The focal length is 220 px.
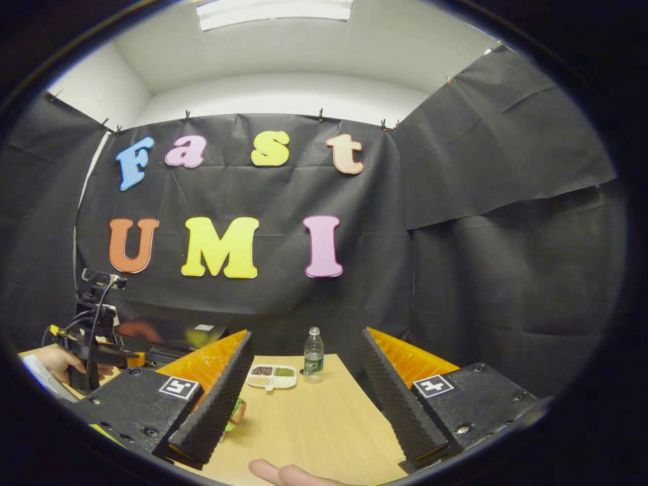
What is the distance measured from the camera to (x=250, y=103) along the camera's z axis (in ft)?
3.333

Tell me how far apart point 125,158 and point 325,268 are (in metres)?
1.309

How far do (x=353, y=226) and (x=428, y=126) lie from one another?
2.196 feet

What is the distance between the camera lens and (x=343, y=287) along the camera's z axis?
949 millimetres

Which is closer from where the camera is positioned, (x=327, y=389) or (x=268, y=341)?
(x=327, y=389)

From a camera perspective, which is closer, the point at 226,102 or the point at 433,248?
the point at 433,248

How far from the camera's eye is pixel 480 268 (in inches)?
22.61

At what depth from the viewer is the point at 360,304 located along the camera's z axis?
947 millimetres

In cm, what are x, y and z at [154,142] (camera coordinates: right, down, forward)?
(-94.0, -67.8, 82.4)

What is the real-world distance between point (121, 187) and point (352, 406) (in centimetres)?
143.8

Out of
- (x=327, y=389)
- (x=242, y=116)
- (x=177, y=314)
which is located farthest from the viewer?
(x=242, y=116)

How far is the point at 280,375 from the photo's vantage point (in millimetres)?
563

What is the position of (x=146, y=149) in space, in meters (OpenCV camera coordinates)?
(-0.979, -0.624, 0.806)

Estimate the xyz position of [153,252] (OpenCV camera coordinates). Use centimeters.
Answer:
(-78.0, 4.4, 77.4)

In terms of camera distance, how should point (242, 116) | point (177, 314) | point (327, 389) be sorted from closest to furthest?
1. point (327, 389)
2. point (177, 314)
3. point (242, 116)

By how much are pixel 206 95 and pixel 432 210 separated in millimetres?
1583

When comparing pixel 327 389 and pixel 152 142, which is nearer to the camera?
pixel 327 389

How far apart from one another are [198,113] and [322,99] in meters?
0.789

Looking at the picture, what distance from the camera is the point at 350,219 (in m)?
0.979

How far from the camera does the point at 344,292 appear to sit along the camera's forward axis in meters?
0.946

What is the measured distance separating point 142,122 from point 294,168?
1.129 meters

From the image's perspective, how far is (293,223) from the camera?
0.957m

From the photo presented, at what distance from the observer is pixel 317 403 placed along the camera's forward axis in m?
0.427
